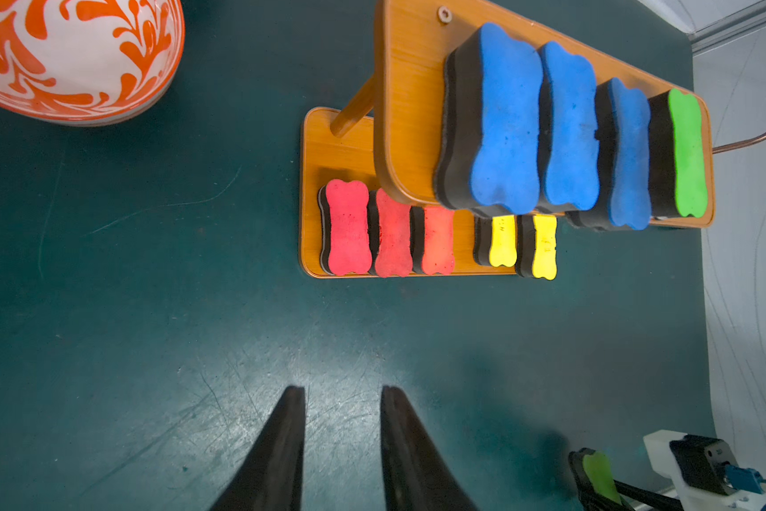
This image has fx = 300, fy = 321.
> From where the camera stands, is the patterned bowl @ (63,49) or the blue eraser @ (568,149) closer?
The blue eraser.
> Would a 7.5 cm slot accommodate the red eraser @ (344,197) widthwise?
Yes.
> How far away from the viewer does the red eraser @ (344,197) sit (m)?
0.236 m.
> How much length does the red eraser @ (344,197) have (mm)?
68 mm.
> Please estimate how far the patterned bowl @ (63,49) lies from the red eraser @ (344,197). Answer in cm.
19.7 cm.
